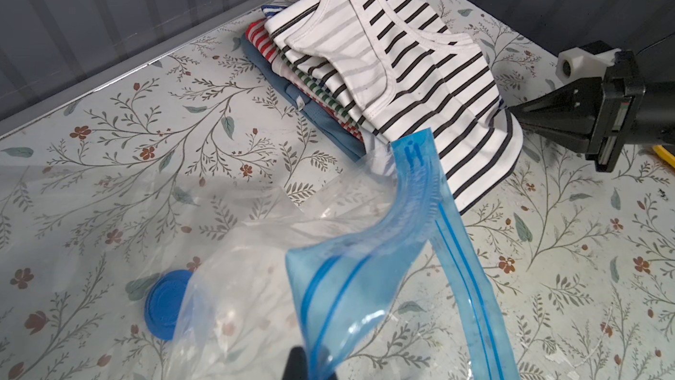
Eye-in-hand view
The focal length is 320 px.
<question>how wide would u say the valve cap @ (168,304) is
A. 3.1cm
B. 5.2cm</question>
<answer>A</answer>
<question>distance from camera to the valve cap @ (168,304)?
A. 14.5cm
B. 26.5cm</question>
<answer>B</answer>
